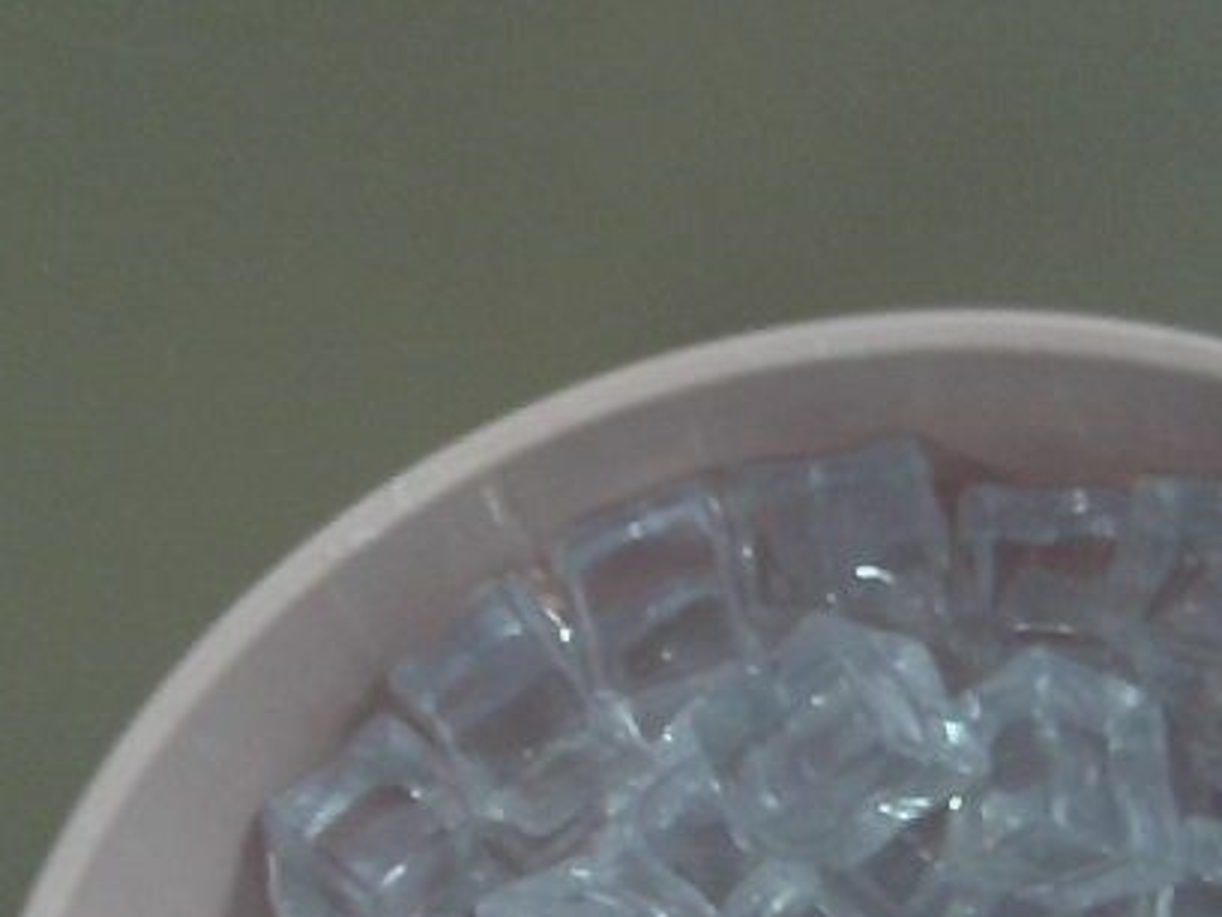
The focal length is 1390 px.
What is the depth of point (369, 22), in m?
0.223
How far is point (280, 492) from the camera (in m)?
0.229
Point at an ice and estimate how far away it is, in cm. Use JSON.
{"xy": [843, 528], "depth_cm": 16.6}
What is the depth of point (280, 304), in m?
0.227
